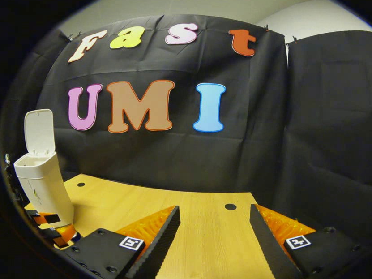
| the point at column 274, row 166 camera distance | 764mm |
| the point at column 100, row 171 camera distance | 815mm |
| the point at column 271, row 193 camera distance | 788mm |
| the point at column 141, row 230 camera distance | 92mm |
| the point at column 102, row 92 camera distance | 727mm |
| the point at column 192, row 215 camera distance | 537mm |
